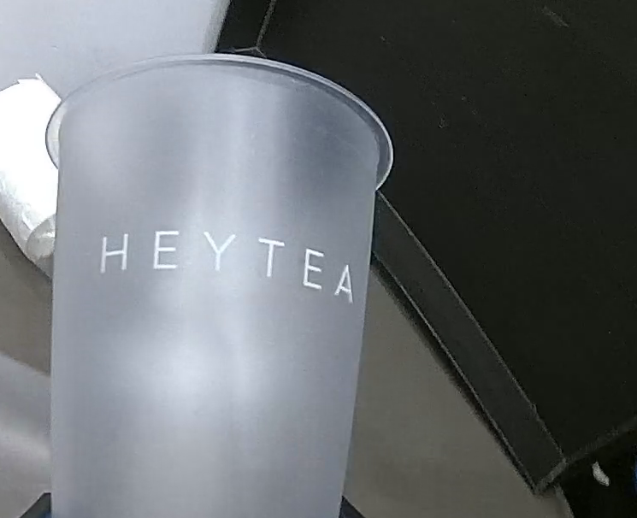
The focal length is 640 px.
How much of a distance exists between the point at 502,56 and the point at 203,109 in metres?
0.243

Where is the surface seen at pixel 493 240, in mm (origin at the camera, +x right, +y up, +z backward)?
(97, 12, -345)

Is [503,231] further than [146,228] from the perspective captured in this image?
Yes

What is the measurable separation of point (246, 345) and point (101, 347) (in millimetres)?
26

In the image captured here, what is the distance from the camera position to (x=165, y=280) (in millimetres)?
105

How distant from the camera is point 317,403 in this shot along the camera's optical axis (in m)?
0.112

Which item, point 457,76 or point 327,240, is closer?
point 327,240

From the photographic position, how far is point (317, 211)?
0.377 ft

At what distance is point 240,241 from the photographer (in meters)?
0.108

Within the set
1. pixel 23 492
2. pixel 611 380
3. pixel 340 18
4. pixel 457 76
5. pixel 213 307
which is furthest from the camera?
pixel 340 18

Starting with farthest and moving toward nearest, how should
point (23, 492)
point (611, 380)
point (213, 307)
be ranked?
point (611, 380)
point (23, 492)
point (213, 307)

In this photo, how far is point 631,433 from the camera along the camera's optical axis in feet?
0.950

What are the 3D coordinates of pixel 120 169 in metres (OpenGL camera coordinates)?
(-0.034, 0.017, -0.110)

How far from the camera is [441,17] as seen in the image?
0.328m

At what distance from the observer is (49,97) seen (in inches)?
11.96

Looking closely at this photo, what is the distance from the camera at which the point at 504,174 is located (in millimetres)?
330

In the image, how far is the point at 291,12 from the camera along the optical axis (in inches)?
16.26

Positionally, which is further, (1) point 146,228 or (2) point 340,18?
(2) point 340,18

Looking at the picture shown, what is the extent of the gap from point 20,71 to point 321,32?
197mm

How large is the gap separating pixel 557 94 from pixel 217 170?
236mm

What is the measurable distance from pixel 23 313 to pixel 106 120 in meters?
0.221

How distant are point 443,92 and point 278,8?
0.143 meters

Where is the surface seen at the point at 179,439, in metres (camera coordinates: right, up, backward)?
(-0.023, -0.030, -0.102)
